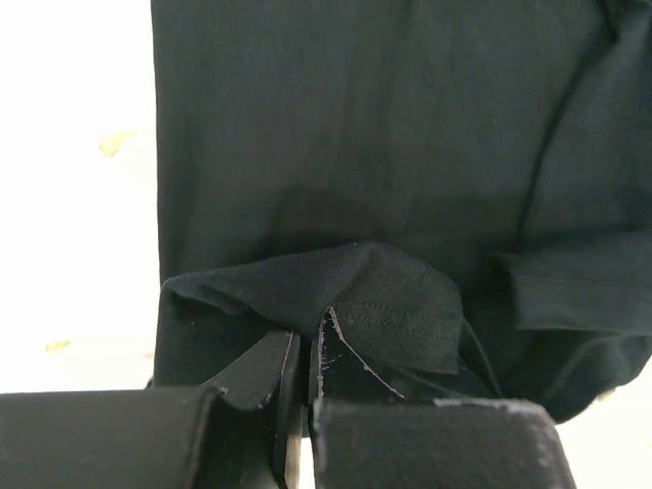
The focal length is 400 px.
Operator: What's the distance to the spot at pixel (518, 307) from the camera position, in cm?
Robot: Roughly 16.0 centimetres
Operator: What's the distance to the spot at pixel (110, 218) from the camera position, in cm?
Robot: Roughly 17.0 centimetres
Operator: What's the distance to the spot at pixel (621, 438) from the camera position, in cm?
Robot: Roughly 28.6 centimetres
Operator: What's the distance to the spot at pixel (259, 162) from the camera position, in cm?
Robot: Roughly 17.3 centimetres
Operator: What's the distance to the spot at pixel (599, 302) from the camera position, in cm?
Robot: Roughly 16.3 centimetres
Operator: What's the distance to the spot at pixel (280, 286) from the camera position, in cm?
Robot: Roughly 14.5 centimetres
